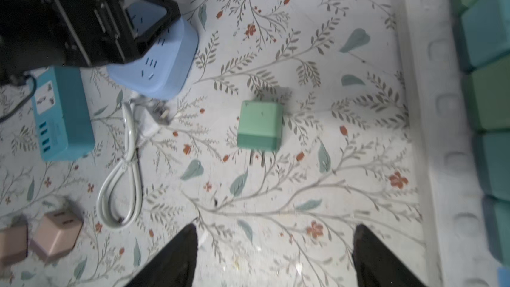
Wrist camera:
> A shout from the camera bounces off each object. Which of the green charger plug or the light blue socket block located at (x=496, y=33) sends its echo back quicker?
the light blue socket block
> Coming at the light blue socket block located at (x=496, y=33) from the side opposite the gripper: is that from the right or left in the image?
right
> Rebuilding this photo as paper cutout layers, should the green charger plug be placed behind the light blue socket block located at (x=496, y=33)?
yes
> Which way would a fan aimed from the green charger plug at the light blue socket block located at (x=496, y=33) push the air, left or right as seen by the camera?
right
